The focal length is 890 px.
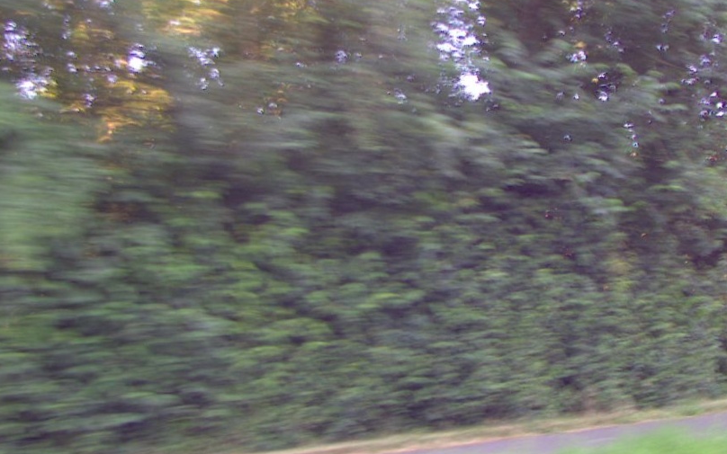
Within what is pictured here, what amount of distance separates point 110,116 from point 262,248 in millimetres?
1907

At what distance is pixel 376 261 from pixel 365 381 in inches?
51.3

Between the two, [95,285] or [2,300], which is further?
[95,285]

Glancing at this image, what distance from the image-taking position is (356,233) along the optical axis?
32.5 ft

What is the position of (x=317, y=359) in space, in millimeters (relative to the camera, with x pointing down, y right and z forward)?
(1376, -500, 9550)

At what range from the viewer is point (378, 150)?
949cm

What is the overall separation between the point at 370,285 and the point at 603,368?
14.0 feet

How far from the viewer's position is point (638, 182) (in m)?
12.8

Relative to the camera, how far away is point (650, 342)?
1311cm

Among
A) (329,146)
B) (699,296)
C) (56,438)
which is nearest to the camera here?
(56,438)

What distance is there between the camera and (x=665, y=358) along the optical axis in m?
13.4

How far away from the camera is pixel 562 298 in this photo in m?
12.2

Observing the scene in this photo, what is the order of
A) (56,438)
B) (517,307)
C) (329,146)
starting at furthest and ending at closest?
(517,307) > (329,146) > (56,438)

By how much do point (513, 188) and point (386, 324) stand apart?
2807mm

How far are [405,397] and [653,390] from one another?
4974mm

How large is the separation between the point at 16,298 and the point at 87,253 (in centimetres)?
72

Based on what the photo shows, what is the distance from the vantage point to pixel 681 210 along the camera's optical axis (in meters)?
14.4

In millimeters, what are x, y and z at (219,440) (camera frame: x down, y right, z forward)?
(2093, -1454, 8937)

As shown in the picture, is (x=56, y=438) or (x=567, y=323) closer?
(x=56, y=438)

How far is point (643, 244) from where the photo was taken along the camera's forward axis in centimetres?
1380

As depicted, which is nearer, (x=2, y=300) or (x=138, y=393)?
(x=2, y=300)

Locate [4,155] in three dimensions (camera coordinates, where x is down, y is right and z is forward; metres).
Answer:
(-0.52, -2.76, 7.03)

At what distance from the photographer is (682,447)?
7.72 m
